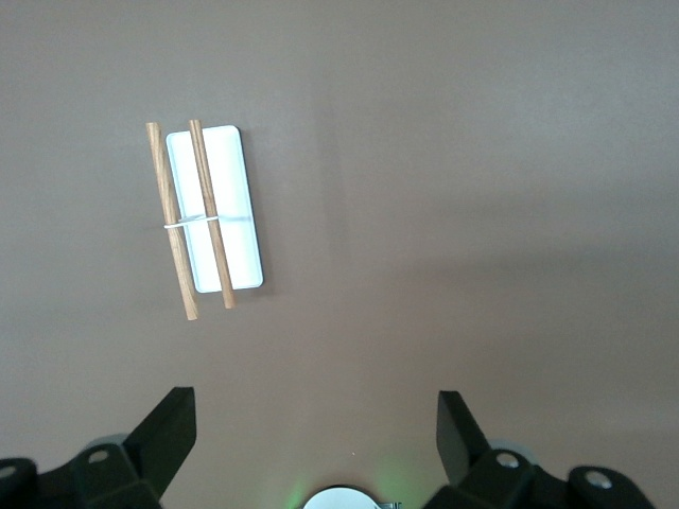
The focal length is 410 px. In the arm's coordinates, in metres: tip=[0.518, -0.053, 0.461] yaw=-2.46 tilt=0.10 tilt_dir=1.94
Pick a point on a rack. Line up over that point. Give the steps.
Rack: at (207, 216)
Spot straight below the gripper: (345, 244)
Gap right in the picture ≈ -0.170 m
Gap up in the picture ≈ 0.054 m
Picture right, in the arm's axes = (cos(yaw), sin(yaw)) = (cos(-2.46), sin(-2.46)) = (-0.777, -0.630)
Picture up, in the arm's axes = (-sin(yaw), cos(yaw)) = (0.630, -0.777)
Move = gap right * picture right + gap up * picture up = -0.170 * (-0.777, -0.630) + 0.054 * (0.630, -0.777) = (0.166, 0.065) m
New position = tip + move = (0.518, -0.053) + (0.166, 0.065) = (0.684, 0.012) m
Distance to move = sqrt(0.166^2 + 0.065^2) = 0.178 m
Lined up to begin with (within 0.02 m)? 0.178 >= 0.02, so no
